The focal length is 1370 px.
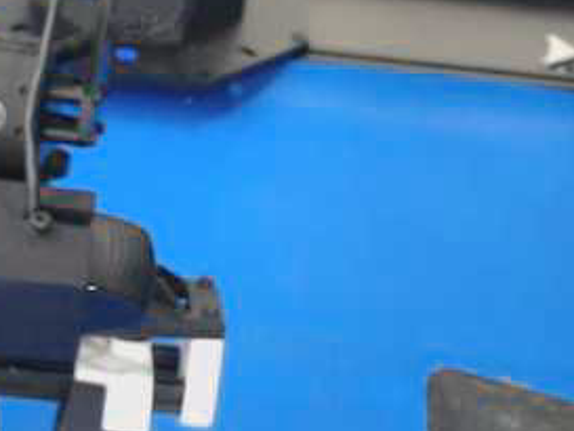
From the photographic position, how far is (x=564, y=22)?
893 mm

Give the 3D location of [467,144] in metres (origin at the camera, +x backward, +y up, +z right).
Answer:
(-0.746, 0.038, 0.097)

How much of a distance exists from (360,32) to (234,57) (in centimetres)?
10.6

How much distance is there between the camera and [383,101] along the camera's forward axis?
2.509ft

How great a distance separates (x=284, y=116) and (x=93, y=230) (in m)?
0.41

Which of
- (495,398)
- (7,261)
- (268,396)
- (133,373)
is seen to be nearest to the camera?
(495,398)

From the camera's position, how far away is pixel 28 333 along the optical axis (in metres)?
0.35

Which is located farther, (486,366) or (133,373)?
(486,366)

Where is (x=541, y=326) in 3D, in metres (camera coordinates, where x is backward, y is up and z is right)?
(-0.638, -0.052, 0.118)

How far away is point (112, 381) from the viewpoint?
1.229ft

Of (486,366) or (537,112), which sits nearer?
(486,366)

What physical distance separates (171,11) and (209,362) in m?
0.39

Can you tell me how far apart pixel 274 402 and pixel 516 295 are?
0.483 feet

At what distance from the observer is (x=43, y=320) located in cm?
34.1

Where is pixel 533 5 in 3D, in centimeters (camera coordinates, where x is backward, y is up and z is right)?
(-90.4, 13.5, 15.9)

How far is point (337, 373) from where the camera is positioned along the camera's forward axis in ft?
1.94

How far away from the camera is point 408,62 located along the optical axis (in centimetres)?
79.8

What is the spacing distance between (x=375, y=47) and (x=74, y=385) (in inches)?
18.73

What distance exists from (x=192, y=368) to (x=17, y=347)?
5.4 cm

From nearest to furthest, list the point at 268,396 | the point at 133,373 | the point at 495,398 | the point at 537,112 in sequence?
the point at 495,398 → the point at 133,373 → the point at 268,396 → the point at 537,112

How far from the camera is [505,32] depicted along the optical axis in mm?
862

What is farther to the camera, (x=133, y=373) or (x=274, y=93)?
(x=274, y=93)

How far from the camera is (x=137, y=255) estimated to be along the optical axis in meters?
0.34
